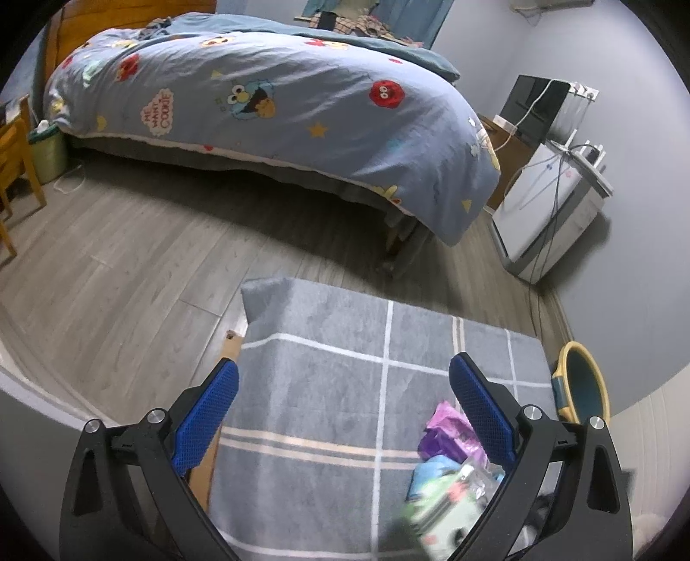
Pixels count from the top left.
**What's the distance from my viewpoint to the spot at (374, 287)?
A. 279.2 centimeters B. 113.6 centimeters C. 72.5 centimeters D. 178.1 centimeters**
C.

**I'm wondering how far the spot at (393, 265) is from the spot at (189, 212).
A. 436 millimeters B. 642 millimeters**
B.

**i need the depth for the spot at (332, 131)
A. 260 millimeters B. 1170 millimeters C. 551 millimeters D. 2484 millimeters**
C.

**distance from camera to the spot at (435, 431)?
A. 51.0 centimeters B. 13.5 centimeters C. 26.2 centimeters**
C.

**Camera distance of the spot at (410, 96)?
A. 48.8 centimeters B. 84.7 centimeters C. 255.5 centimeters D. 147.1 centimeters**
A.

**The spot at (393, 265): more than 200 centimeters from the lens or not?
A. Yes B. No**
B.

